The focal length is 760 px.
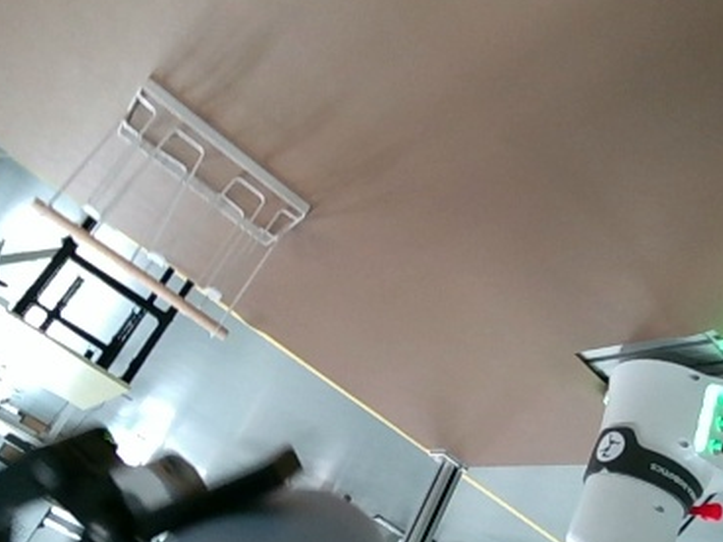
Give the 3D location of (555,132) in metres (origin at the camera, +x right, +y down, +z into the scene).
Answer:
(0.163, -0.116, 0.644)

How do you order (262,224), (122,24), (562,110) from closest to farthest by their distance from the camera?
1. (562,110)
2. (122,24)
3. (262,224)

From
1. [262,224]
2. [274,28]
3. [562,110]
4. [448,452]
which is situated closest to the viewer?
[562,110]

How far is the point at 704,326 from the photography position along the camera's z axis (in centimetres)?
74.8

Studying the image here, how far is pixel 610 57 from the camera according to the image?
560 millimetres

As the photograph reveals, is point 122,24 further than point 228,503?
Yes

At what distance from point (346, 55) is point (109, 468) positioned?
52.0 cm

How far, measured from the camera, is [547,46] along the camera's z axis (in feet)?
1.903

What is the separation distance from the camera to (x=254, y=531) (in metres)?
0.179

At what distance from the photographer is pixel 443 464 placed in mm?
1415

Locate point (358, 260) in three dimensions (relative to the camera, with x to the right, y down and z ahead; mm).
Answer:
(-3, -12, 983)

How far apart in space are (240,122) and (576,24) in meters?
0.420

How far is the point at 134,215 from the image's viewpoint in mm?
1175

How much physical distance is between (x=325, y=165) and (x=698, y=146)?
15.89 inches

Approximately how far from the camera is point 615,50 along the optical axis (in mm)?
552

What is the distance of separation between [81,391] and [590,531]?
2.357 m

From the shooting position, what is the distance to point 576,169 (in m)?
0.665

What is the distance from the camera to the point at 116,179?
1.094 m

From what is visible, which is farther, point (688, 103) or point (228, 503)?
point (688, 103)

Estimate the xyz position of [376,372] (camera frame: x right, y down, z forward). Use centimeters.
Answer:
(2.5, 16.9, 125.8)

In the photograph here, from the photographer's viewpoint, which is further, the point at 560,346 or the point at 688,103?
the point at 560,346

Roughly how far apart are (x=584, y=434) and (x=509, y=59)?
0.662 meters

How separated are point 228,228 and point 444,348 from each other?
34.1cm
